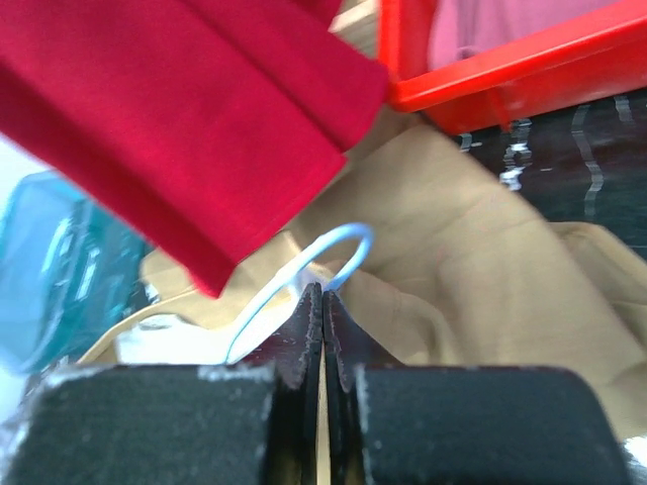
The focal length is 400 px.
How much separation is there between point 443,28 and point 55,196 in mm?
661

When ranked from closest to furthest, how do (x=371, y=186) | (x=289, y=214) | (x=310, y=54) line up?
(x=310, y=54), (x=289, y=214), (x=371, y=186)

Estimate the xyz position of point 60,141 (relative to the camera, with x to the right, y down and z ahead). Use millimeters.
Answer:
(-106, -42, 155)

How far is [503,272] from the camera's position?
8.22 inches

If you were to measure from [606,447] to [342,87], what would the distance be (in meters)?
0.177

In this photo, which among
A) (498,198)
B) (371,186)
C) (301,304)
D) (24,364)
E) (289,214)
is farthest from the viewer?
(24,364)

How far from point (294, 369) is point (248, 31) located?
0.138 metres

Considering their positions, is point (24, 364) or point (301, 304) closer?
point (301, 304)

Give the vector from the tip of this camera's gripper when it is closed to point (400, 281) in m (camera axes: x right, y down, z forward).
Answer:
(0.048, 0.002, 0.101)

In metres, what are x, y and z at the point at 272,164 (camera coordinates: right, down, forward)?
(-0.025, -0.038, 0.182)

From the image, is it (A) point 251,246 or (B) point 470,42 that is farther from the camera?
(B) point 470,42

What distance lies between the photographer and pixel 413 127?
273 millimetres

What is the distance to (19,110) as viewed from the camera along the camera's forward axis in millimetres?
146

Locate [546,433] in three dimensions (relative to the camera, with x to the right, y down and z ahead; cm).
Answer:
(1.7, 1.5, 3.1)

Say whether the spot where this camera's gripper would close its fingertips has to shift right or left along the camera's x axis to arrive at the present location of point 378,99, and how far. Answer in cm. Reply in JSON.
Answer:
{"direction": "right", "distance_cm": 2.7}

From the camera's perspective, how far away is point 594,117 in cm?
23.2

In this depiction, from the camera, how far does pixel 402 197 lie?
0.260m

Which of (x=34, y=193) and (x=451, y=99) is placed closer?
(x=451, y=99)

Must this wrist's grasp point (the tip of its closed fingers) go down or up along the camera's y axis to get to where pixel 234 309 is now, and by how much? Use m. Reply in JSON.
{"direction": "down", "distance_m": 0.024}

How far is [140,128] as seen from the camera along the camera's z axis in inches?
6.23

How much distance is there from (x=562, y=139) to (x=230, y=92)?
199mm

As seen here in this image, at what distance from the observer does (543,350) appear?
18.6 centimetres

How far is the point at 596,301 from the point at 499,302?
4.3 centimetres

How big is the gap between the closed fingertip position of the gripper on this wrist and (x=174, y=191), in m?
0.086

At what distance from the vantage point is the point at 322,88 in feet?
0.582

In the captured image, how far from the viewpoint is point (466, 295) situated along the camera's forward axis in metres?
0.216

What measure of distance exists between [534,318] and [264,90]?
0.542ft
